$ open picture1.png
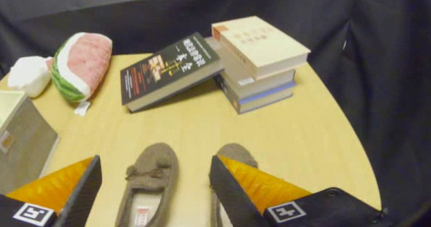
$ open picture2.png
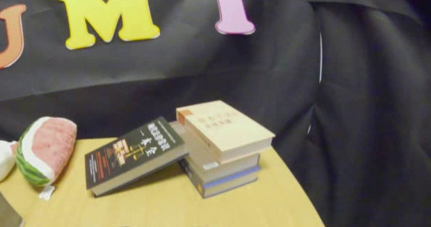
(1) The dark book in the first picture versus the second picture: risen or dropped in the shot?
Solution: risen
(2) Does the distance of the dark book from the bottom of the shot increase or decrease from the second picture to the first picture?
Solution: increase
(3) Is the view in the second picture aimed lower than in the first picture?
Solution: no
